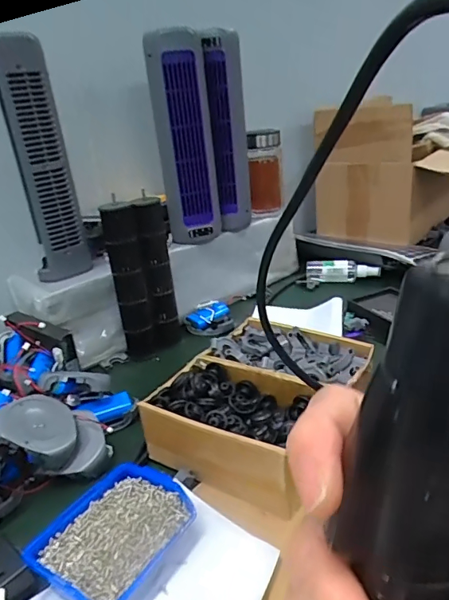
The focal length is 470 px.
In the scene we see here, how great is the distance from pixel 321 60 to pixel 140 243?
510mm

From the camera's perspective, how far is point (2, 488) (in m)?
0.444

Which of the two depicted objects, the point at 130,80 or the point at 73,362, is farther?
the point at 130,80

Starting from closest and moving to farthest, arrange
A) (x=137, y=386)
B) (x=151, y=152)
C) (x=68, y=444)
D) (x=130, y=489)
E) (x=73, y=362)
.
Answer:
(x=130, y=489) → (x=68, y=444) → (x=73, y=362) → (x=137, y=386) → (x=151, y=152)

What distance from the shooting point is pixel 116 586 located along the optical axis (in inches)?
13.00

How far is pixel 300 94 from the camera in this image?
102.5 cm

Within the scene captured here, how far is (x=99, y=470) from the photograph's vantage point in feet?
1.543

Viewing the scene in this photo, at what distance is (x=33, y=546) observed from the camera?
1.147 ft

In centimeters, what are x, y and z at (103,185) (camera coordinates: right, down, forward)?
(-21.3, -20.3, 84.2)

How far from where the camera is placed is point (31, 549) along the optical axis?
0.348 m

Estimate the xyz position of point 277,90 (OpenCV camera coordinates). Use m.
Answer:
(0.118, -0.467, 1.062)

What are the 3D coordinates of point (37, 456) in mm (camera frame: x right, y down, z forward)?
(-176, 148, 446)

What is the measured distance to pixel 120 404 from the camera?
556 mm

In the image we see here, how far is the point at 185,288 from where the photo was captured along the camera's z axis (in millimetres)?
787

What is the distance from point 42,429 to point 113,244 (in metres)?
0.254

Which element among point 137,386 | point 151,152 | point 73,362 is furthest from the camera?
point 151,152

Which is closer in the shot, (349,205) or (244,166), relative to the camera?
(244,166)

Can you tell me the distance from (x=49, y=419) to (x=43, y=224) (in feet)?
0.899

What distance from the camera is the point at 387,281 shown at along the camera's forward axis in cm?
83.2

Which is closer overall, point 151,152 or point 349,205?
point 151,152

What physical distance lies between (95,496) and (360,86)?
0.360 meters

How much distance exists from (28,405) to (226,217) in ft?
1.471

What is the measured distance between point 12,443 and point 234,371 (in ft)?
0.739
